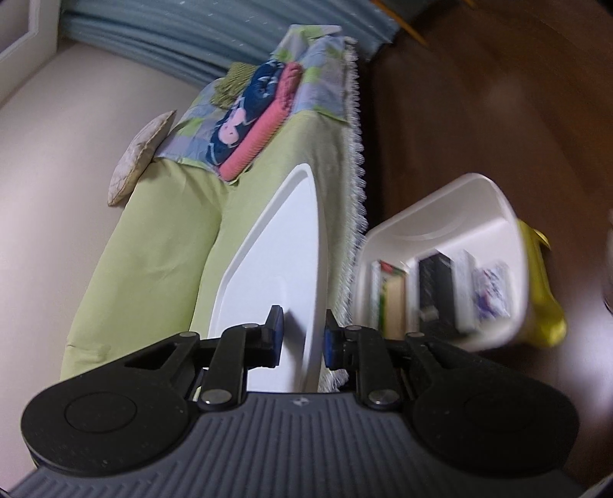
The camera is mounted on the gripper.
In this image, the depth of the spot at (417, 38) is roughly one hundred centimetres.
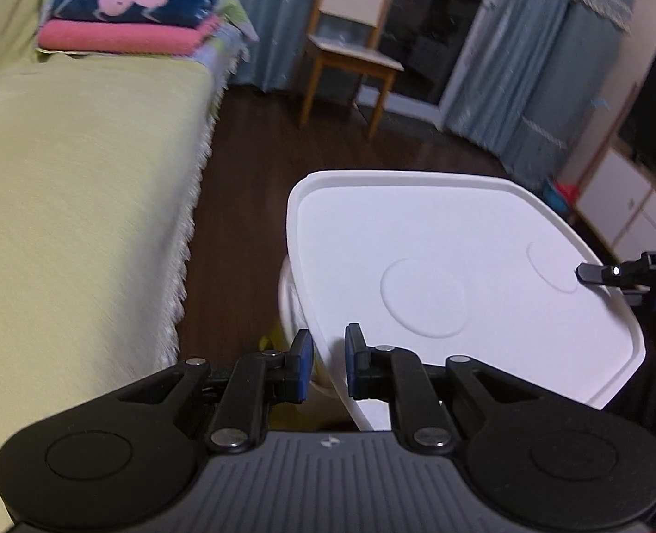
In this image, the depth of the spot at (95, 98) is roughly forty-three centimetres.
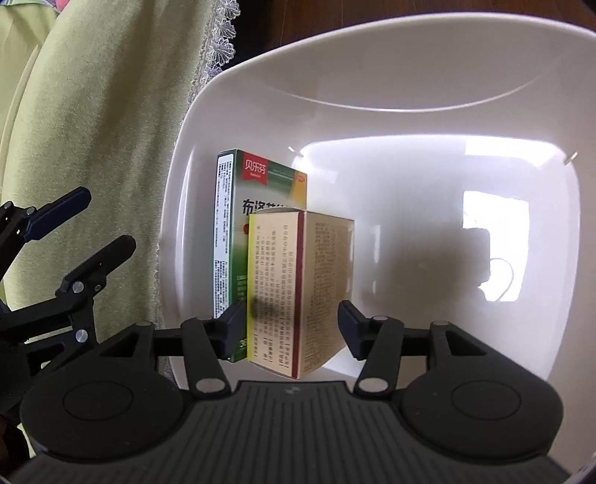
In this image, the depth of the spot at (472, 92) is roughly twelve centimetres.
